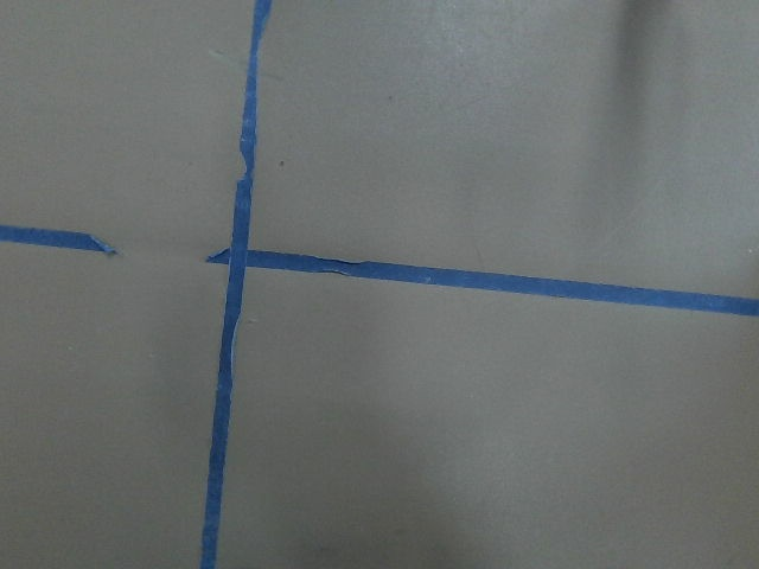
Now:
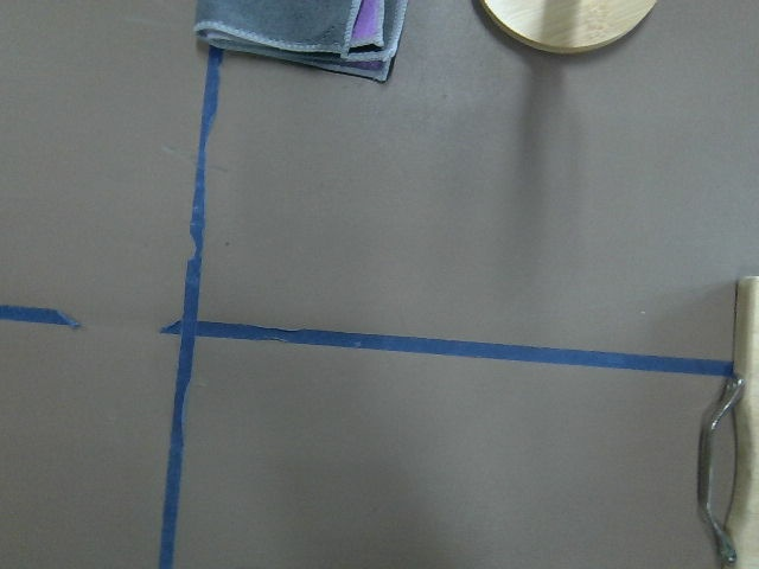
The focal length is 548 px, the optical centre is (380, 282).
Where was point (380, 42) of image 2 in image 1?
out of view
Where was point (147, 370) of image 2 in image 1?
[192, 303]
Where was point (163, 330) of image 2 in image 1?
[209, 258]
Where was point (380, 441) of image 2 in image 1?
[449, 387]
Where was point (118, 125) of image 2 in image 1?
[158, 24]
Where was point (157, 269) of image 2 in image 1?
[202, 191]
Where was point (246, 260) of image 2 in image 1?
[303, 182]
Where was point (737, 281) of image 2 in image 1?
out of view
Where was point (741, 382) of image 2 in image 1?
out of view
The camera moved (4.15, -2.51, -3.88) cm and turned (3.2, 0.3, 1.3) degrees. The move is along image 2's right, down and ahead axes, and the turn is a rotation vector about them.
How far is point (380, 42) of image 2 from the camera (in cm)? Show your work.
Same point in image 1: out of view, so can't triangulate
Estimated depth ≈ 35.1 cm
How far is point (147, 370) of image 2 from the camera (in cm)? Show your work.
Same point in image 1: (192, 303)
Lens distortion: small
Without the rotation = (192, 303) rotated by (-3.2, -0.3, -1.3) degrees = (189, 338)
Shift in x = 189 - 147 = 42 px
Pixels from centre = 189 - 380 = -191 px
Depth = (focal length · move right - pixels from centre · move ahead) / shift = (548 · 4.15 - (-191) · (-3.88)) / 42 = (2274.2 - 741.08) / 42 = 1533.12 / 42 = 36.5 cm
